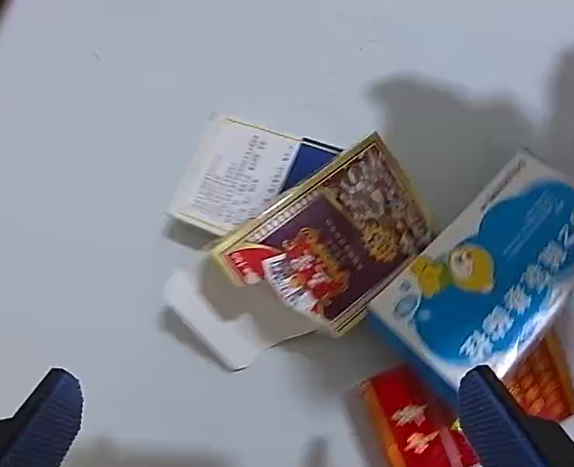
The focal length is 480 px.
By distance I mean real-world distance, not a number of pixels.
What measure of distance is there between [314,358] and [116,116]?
18.8 centimetres

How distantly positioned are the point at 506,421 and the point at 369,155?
13.2 cm

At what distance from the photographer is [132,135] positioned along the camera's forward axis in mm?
272

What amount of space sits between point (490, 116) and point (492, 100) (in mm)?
10

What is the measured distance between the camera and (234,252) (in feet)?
0.587

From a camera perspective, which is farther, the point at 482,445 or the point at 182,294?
the point at 182,294

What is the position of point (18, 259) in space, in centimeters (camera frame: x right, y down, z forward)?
(-17.0, 1.7, 26.8)

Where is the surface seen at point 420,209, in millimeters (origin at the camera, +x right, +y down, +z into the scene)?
(58, -10, 201)

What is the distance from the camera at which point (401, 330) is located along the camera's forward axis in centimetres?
17.6

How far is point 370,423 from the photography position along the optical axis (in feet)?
0.685

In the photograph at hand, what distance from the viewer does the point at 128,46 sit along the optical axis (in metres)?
0.291

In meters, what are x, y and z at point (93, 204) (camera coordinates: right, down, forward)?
(-0.114, -0.017, 0.266)

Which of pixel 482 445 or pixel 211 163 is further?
pixel 211 163

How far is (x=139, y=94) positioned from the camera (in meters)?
0.279

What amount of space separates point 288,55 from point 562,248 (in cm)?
18.1

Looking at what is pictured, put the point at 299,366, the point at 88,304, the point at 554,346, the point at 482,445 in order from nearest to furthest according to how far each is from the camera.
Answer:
the point at 482,445 → the point at 554,346 → the point at 299,366 → the point at 88,304

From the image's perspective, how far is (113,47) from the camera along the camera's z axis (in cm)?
29.4

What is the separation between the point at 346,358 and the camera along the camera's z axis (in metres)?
0.218

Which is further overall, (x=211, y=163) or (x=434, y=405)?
(x=211, y=163)

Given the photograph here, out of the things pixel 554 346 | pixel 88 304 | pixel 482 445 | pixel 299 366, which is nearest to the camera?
pixel 482 445

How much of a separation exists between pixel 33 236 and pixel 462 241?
0.805 ft

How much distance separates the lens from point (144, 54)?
0.940ft

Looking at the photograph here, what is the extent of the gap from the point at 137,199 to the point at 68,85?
11.1 centimetres
